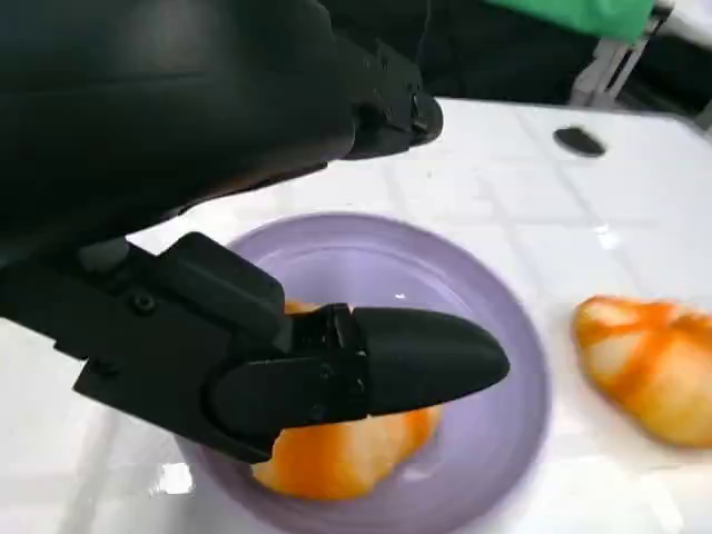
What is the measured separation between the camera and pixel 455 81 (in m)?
0.678

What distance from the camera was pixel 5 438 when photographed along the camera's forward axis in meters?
0.198

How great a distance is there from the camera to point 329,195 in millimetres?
362

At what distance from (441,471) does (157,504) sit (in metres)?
0.131

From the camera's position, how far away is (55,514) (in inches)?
7.12

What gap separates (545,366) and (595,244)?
183 millimetres

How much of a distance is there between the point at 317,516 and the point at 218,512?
45 mm

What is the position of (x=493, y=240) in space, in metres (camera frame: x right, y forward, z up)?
(0.106, 0.355, 0.023)

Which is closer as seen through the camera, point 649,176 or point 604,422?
point 604,422

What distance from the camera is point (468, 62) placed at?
66.4 cm

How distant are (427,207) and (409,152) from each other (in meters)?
0.083

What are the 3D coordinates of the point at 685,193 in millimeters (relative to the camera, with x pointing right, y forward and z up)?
(346, 463, 81)

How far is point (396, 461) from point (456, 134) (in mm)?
367

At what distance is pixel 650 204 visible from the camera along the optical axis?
1.431 ft

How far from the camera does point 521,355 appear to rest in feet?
0.836

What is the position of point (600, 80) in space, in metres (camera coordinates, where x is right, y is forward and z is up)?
(0.386, 0.703, 0.306)

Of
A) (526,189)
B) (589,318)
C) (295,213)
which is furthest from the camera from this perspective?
(526,189)

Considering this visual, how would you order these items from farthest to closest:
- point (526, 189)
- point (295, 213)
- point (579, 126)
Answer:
point (579, 126), point (526, 189), point (295, 213)

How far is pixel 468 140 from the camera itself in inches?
18.22

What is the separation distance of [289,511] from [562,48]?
2.396ft

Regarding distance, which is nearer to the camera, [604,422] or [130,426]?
[130,426]

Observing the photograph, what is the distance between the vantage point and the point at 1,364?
221 millimetres
